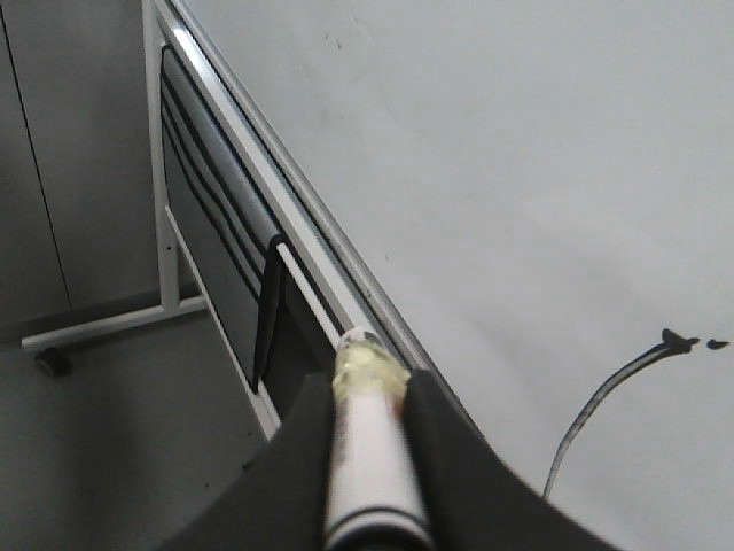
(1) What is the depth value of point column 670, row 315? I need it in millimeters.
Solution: around 210 mm
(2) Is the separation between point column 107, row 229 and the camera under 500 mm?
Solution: no
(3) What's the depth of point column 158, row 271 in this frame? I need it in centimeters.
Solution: around 119.6 cm
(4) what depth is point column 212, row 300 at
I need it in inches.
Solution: around 33.4 in
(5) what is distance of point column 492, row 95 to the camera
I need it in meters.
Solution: around 0.262 m
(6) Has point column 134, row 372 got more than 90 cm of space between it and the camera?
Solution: yes
